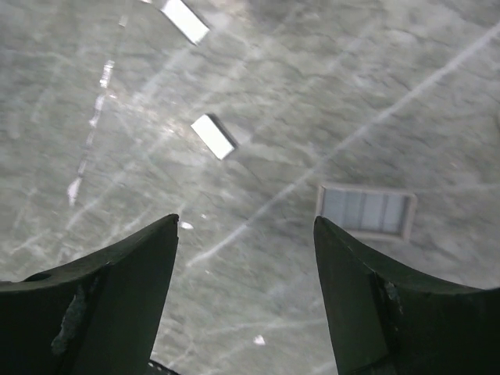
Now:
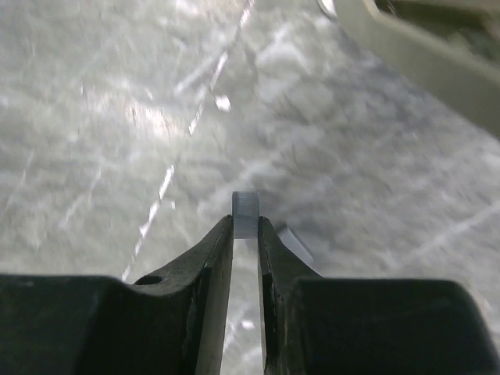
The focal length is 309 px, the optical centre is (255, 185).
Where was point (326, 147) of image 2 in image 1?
[234, 32]
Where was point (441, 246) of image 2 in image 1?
[365, 139]
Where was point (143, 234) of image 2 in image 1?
[93, 126]
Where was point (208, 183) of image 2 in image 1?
[140, 74]
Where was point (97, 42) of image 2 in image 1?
out of view
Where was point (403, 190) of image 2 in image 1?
[314, 74]
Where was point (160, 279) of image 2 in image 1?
on the gripper
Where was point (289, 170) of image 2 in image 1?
[205, 58]
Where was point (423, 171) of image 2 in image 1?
[331, 53]
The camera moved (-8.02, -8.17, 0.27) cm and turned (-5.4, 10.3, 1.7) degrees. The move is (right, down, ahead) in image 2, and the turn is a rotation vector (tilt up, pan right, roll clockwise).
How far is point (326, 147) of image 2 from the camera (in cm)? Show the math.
Match in image 1: (234, 32)
Lens distortion: small
Corrected for the turn = (234, 32) rotated by (5.4, -10.3, -1.7) degrees = (169, -10)
Parallax in x = 169 − 326 = -157 px
Pixels from centre = 169 − 255 = -86 px
Depth = (focal length × move right − pixels from centre × move ahead) ÷ parallax = (309 × (-8.02) − (-86) × 0.27) ÷ (-157) = (-2478.18 − (-23.22)) ÷ (-157) = -2454.96 ÷ (-157) = 15.6 cm
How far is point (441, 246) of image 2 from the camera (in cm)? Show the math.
Match in image 1: (365, 139)
Lens distortion: small
Corrected for the turn = (365, 139) rotated by (5.4, -10.3, -1.7) degrees = (305, 109)
Parallax in y = 109 − 246 = -137 px
Pixels from centre = 109 − 185 = -76 px
Depth = (focal length × move down − pixels from centre × move ahead) ÷ parallax = (309 × (-8.17) − (-76) × 0.27) ÷ (-137) = (-2524.53 − (-20.52)) ÷ (-137) = -2504.01 ÷ (-137) = 18.3 cm
